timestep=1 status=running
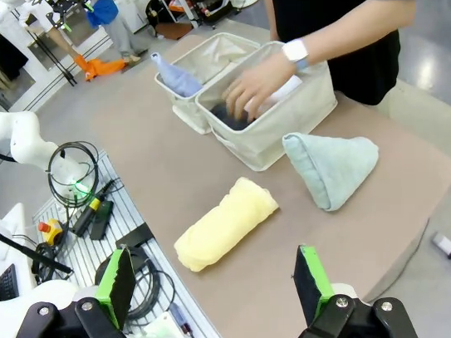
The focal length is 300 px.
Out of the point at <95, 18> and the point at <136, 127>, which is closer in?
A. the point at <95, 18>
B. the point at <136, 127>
B
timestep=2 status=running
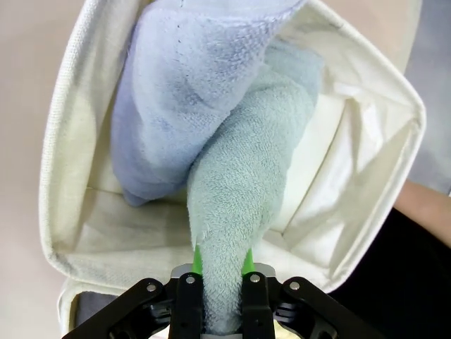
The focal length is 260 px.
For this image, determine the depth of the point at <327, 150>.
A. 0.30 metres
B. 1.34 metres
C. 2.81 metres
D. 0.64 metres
A
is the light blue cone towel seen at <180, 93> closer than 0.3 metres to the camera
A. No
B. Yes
B
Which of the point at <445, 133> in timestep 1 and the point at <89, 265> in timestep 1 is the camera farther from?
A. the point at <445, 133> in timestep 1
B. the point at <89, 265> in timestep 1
A
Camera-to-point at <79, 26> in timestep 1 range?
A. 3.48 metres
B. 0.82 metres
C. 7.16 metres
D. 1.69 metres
A
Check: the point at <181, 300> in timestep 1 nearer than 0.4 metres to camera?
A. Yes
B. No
B
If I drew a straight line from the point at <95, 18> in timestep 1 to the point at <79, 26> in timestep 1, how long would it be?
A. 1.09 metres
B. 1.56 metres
A
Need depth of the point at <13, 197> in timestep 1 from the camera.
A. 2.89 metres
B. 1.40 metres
A
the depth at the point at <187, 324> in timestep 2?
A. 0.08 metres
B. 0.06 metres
A
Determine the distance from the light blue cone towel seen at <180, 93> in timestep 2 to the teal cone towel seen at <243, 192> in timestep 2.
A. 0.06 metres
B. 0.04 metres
A
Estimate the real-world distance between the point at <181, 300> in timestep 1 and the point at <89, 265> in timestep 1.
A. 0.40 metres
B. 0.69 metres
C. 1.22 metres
A
